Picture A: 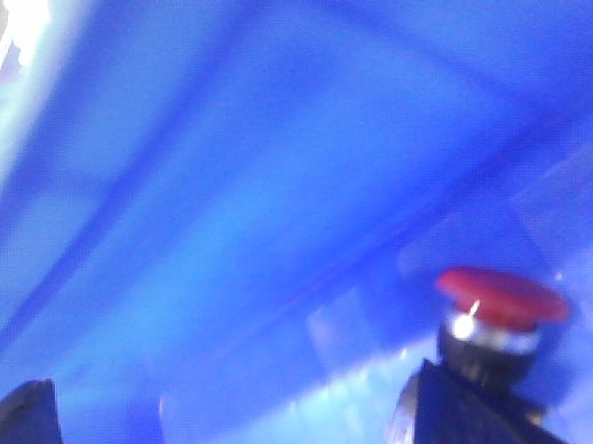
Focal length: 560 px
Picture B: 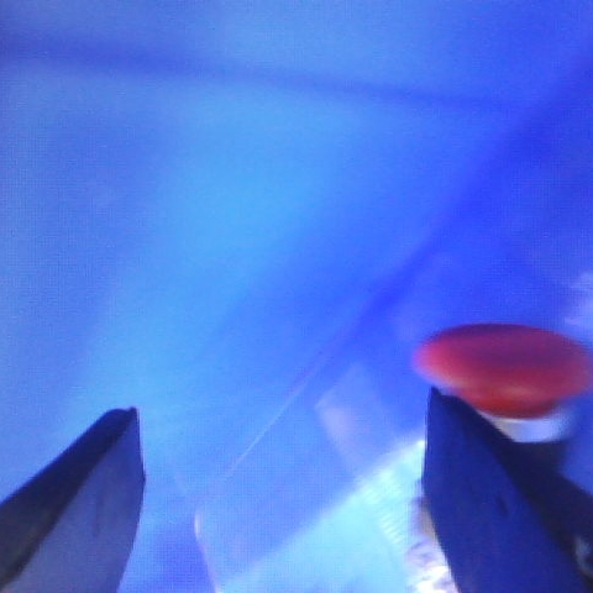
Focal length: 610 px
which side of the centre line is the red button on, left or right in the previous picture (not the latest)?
right
